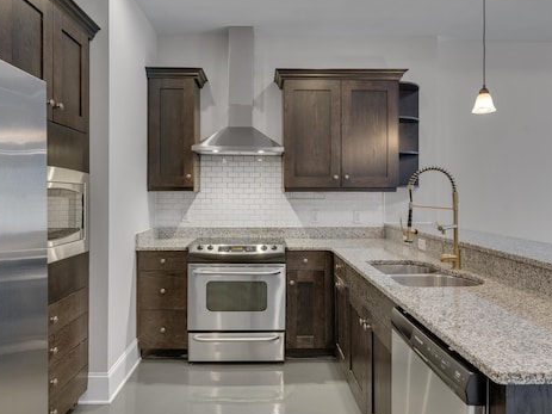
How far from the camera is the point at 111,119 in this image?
8.63ft

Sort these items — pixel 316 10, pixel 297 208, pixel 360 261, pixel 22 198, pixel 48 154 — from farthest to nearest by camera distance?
pixel 297 208
pixel 316 10
pixel 360 261
pixel 48 154
pixel 22 198

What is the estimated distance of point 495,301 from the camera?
5.30 ft

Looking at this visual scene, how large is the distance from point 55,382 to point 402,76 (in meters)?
3.63

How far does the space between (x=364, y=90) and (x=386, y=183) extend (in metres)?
0.89

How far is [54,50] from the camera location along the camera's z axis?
2.13 meters

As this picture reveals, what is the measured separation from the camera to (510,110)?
413 centimetres

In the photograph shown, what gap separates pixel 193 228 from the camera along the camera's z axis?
12.8 feet

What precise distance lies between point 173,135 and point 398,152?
82.9 inches

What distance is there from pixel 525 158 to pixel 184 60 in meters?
3.65

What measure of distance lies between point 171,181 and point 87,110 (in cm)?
111

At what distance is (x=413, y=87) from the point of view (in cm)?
387

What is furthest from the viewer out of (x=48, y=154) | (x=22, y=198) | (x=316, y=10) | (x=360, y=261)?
(x=316, y=10)

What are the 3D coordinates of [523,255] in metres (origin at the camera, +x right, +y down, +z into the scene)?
(1.12, 0.22, 1.81)

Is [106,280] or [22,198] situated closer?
[22,198]

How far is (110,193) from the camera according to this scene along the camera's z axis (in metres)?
2.62

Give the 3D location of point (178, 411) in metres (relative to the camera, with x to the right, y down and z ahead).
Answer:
(-0.63, 1.30, 2.54)

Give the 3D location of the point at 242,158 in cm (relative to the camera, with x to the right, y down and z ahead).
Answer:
(-34, -49, 392)

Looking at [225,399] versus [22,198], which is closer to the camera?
[22,198]

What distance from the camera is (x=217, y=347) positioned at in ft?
10.5

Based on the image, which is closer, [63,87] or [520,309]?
[520,309]

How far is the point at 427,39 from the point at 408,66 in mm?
323

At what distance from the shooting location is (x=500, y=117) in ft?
13.5
